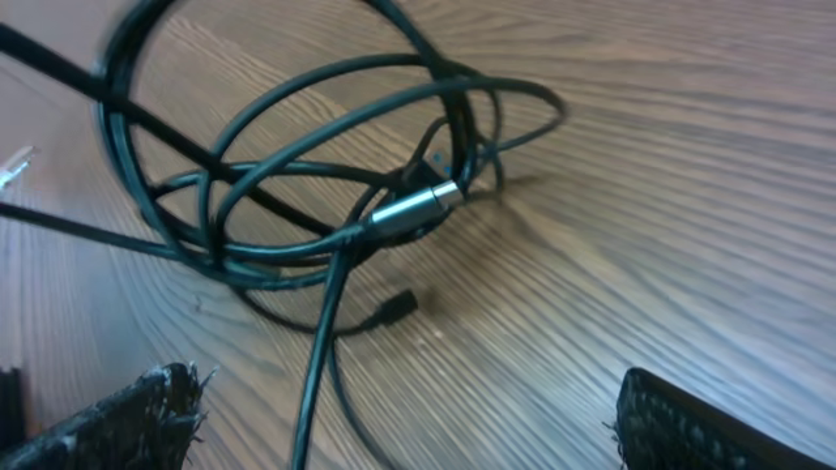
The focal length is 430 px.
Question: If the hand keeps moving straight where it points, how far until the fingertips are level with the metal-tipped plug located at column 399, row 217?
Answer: approx. 8.4 cm

